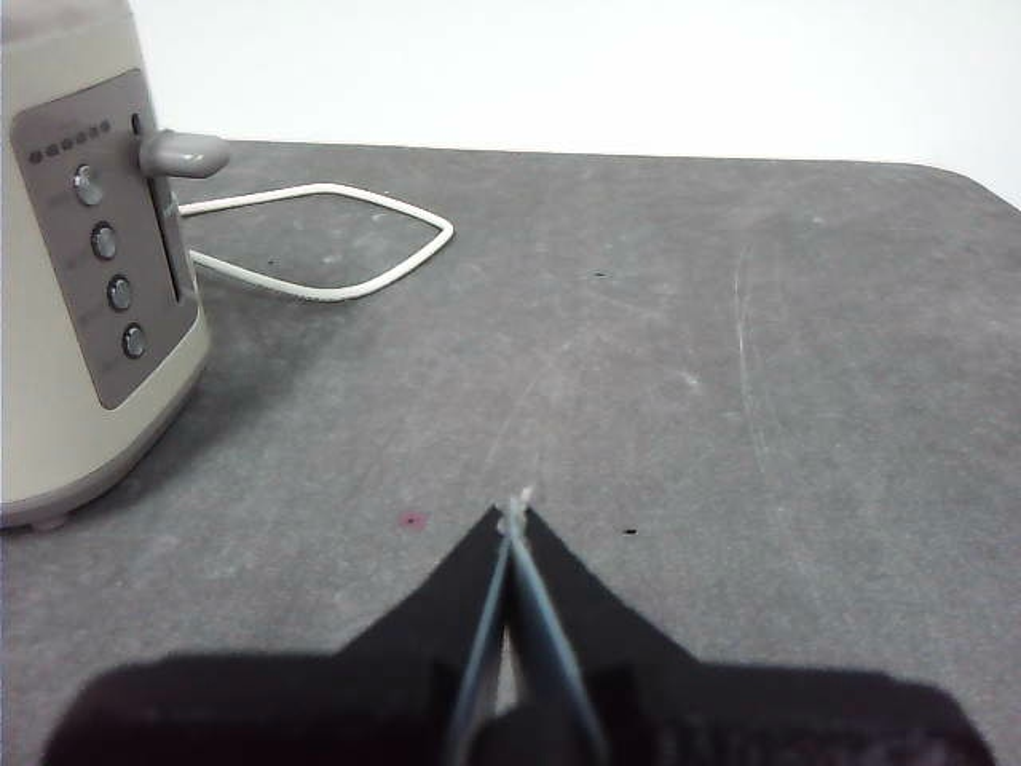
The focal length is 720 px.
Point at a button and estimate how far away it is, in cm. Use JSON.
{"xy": [88, 185], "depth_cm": 24.8}
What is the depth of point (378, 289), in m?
0.46
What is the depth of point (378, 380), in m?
0.37
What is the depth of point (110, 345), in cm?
26.7
